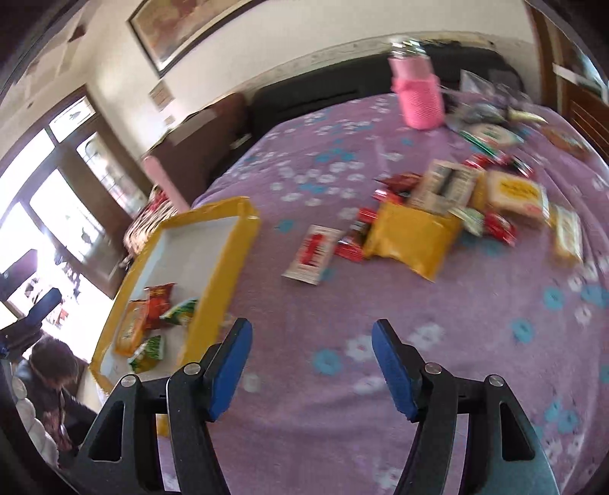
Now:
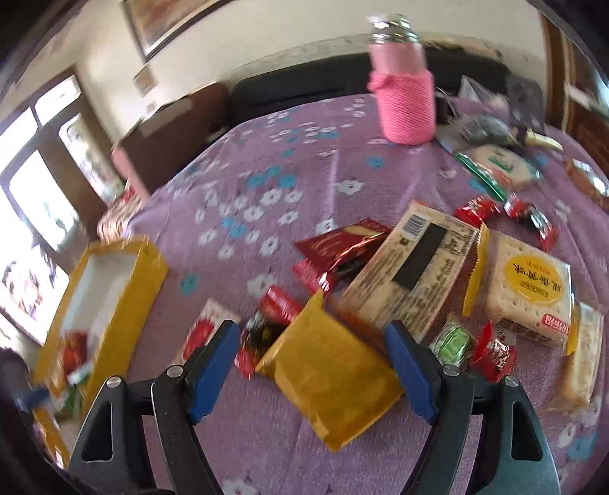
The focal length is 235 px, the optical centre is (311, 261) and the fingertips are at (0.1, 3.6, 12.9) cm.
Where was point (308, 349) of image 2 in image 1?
[401, 220]
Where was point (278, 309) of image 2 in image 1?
[370, 218]
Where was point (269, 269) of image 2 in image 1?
[351, 205]
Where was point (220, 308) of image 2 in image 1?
[323, 227]
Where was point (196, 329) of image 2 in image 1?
[309, 241]
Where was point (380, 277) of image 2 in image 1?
[428, 193]
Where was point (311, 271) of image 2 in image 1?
[386, 195]
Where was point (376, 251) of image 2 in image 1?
[421, 183]
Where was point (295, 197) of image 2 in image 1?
[358, 165]
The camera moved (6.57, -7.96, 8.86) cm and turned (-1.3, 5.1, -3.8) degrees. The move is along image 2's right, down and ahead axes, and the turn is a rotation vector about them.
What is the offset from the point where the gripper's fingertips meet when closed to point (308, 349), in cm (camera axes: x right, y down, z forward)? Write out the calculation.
In image 1: (401, 220)
Lens distortion: small
Corrected for the turn = (401, 220) rotated by (1.3, -5.1, 3.8) degrees = (381, 221)
Parallax in y = 221 - 349 = -128 px
Pixels from centre = 221 - 261 = -40 px
Depth = (focal length * move down - pixels from centre * move ahead) / parallax = (235 * (-7.96) - (-40) * 8.86) / (-128) = (-1870.6 - (-354.4)) / (-128) = -1516.2 / (-128) = 11.8 cm
Right of the camera ~ -0.1 cm
Down from the camera ~ 4.7 cm
Offset = (right, down, depth) - fingertips = (-0.1, 4.7, 11.8) - (0.1, 3.6, 12.9) = (-0.2, 1.1, -1.1) cm
Is that point where the fingertips would close? yes
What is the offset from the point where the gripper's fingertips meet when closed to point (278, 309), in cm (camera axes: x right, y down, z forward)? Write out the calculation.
In image 1: (370, 218)
Lens distortion: small
Corrected for the turn = (370, 218) rotated by (1.3, -5.1, 3.8) degrees = (351, 217)
Parallax in y = 217 - 309 = -92 px
Pixels from centre = 217 - 261 = -44 px
Depth = (focal length * move down - pixels from centre * move ahead) / parallax = (235 * (-7.96) - (-44) * 8.86) / (-92) = (-1870.6 - (-389.84)) / (-92) = -1480.76 / (-92) = 16.1 cm
Right of the camera = (x - centre x) * depth / focal length = (278 - 311) * 16.1 / 235 = -2.3 cm
Down from the camera = (y - centre y) * depth / focal length = (309 - 261) * 16.1 / 235 = 3.3 cm
Offset = (right, down, depth) - fingertips = (-2.3, 3.3, 16.1) - (0.1, 3.6, 12.9) = (-2.4, -0.3, 3.2) cm
Is that point where the fingertips would close? no
